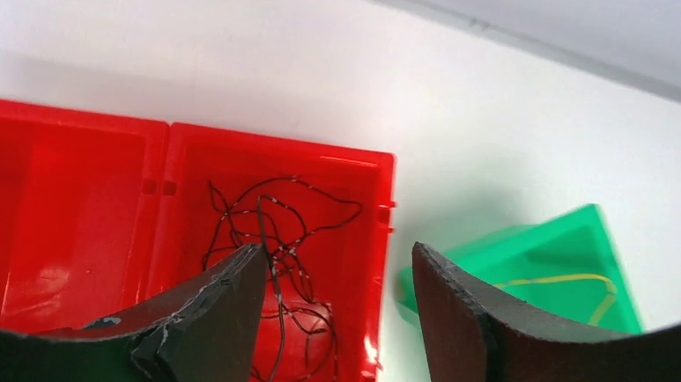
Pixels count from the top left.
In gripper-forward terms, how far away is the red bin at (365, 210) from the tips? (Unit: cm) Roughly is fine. 6 cm
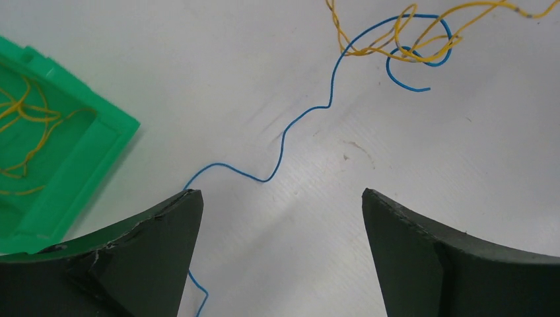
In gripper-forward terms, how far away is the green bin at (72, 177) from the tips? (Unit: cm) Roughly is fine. 4 cm
